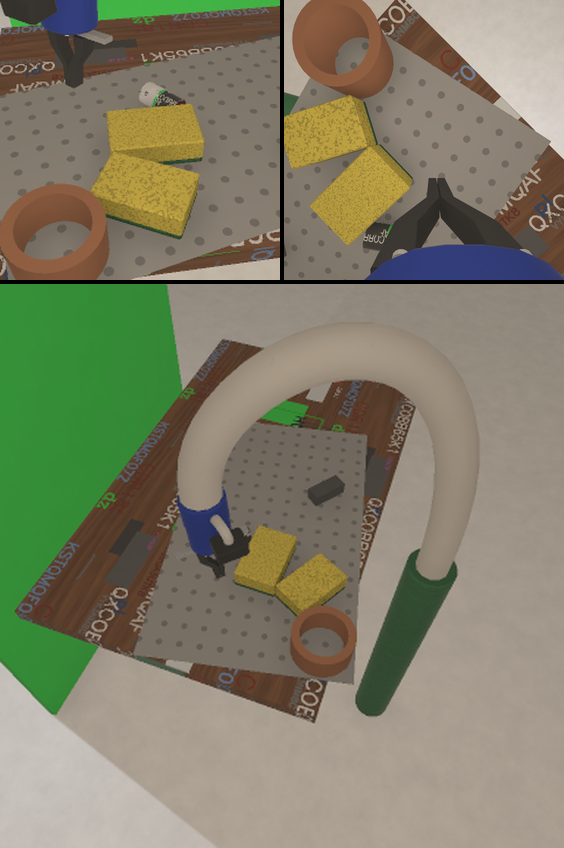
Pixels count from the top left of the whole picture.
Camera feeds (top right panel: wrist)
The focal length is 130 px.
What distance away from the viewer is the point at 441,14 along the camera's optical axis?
2.543 ft

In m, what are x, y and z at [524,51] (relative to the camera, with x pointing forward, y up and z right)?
(0.763, 0.532, 0.607)

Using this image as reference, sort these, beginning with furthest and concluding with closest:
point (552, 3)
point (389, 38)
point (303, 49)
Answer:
point (552, 3) > point (389, 38) > point (303, 49)

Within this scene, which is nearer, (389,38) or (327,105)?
(327,105)

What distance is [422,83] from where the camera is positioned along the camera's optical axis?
186mm

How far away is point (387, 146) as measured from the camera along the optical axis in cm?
19.3

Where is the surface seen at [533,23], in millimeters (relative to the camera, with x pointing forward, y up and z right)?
(753, 695, 650)

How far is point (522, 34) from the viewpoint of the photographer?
759mm

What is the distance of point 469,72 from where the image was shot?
182 mm

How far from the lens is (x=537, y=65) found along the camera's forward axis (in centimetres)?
76.3

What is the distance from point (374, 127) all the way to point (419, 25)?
0.530 feet

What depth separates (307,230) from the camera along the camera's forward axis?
20.6 cm

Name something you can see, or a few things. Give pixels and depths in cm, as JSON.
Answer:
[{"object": "sponge", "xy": [362, 193], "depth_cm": 16.0}]

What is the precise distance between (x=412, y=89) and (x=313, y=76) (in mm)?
116

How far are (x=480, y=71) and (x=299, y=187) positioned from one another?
36.91 inches

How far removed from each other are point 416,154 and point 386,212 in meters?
0.103

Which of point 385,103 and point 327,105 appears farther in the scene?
point 385,103

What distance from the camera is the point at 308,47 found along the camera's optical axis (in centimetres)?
14.9
